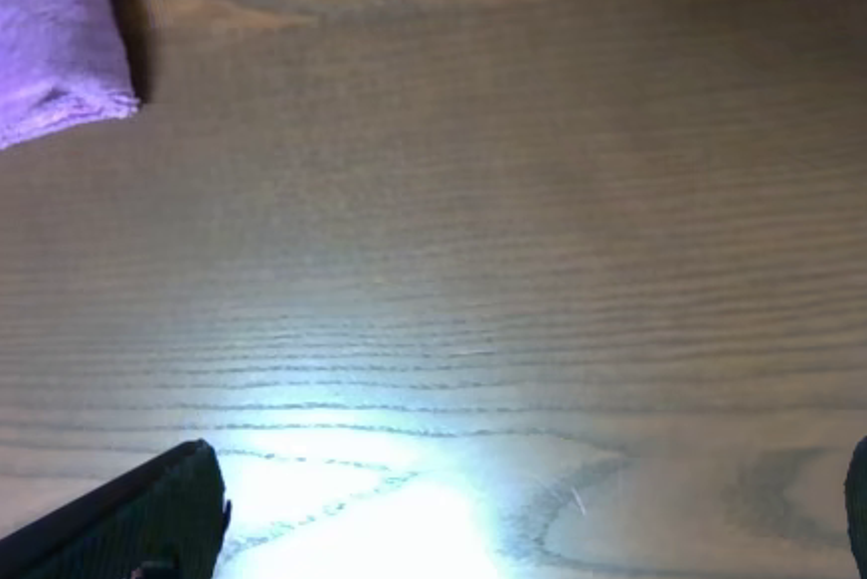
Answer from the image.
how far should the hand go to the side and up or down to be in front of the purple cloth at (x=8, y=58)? Left by 7.5 in, up by 1.6 in.
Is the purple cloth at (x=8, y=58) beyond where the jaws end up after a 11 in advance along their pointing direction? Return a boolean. False
